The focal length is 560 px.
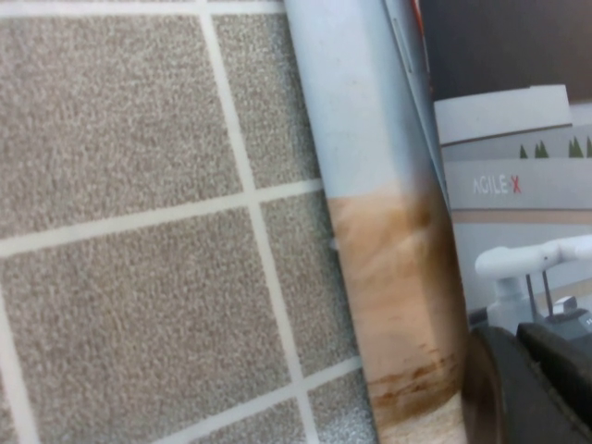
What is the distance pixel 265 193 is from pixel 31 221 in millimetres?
42

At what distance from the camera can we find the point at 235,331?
0.341ft

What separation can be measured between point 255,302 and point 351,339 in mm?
24

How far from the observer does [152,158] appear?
10.0cm

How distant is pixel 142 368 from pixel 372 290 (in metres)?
0.049

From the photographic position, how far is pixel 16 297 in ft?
0.282

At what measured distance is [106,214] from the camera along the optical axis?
0.311 ft

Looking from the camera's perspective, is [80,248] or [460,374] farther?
[460,374]

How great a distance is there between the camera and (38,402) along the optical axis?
0.086m

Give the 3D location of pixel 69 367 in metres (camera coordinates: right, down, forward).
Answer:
(-0.035, 0.022, 0.088)

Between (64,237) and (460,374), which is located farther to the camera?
(460,374)

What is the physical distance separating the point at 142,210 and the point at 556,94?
84 millimetres

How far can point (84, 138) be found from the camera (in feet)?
0.311

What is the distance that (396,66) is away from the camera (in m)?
0.125

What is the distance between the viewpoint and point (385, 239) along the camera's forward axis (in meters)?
0.120

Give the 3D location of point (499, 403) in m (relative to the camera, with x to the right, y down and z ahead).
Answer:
(0.030, 0.025, 0.082)

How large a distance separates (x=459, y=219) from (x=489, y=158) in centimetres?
1.5

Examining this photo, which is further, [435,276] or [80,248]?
[435,276]

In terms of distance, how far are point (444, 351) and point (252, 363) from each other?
46 mm

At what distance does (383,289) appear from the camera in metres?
0.119

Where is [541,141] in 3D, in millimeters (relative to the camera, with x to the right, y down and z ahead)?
(51, -18, 115)
